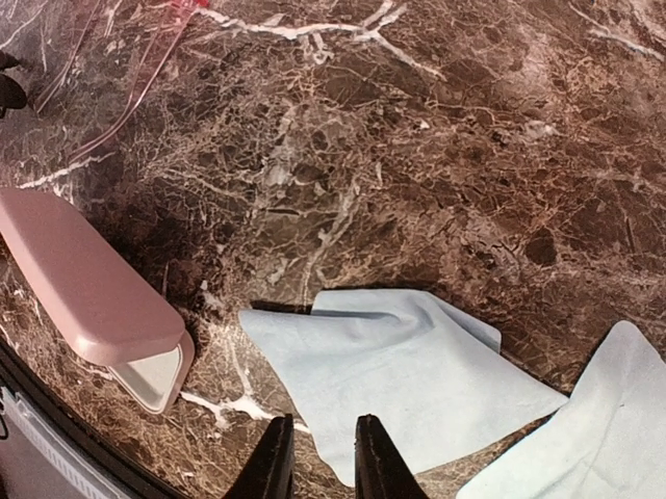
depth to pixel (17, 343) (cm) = 29.7
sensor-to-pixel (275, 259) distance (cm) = 18.3
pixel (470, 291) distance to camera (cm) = 15.3
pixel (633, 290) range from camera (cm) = 12.6
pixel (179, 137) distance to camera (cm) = 20.1
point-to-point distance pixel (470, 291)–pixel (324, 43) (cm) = 14.7
